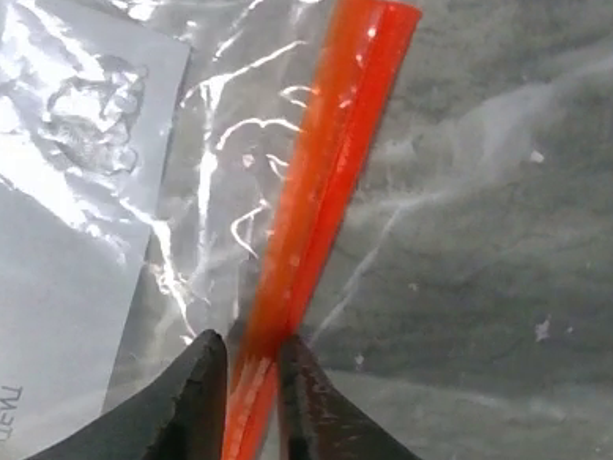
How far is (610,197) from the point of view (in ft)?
0.383

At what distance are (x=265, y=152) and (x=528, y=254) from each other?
52 mm

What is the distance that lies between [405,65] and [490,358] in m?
0.061

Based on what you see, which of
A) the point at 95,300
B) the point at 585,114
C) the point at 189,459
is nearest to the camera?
the point at 189,459

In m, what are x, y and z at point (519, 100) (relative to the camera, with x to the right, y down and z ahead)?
(0.034, -0.021, 0.113)

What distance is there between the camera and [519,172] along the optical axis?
0.119 metres

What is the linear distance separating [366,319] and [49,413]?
0.099m

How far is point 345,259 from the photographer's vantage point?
0.135 meters

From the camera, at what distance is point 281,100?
0.123 meters

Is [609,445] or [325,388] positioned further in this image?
[609,445]

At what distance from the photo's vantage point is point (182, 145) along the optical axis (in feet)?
0.436

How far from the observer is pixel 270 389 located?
154 mm

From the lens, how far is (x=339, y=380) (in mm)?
150

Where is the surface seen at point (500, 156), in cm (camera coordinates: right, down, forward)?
(3.3, -1.2, 11.8)

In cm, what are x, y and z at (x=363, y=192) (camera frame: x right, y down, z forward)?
(1.0, -0.7, 12.8)

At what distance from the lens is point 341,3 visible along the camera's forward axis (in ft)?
0.371

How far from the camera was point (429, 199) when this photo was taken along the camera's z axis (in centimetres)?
12.5

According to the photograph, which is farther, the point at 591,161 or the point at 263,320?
the point at 263,320

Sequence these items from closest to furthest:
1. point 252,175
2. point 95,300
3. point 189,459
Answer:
point 189,459 < point 252,175 < point 95,300

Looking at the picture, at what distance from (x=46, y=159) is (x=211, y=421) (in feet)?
0.219
